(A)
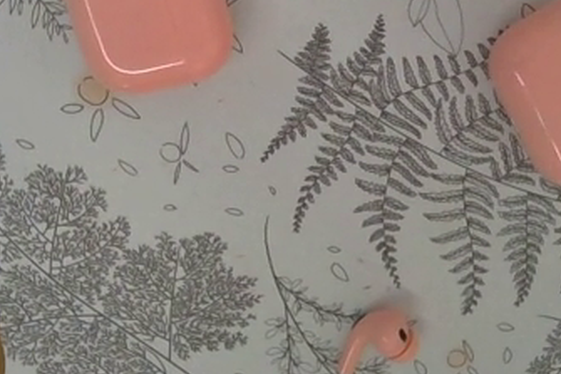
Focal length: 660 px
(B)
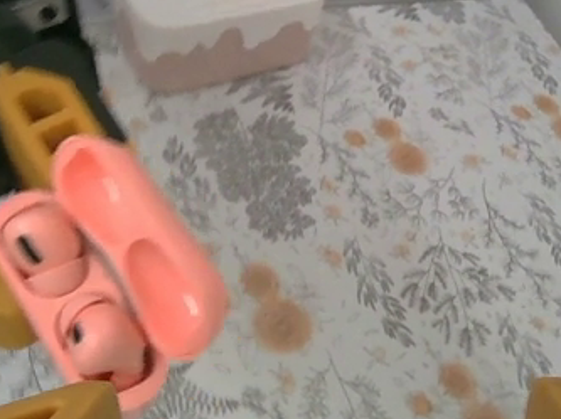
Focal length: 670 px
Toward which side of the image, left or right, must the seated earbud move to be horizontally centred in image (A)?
left

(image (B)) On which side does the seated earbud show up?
left

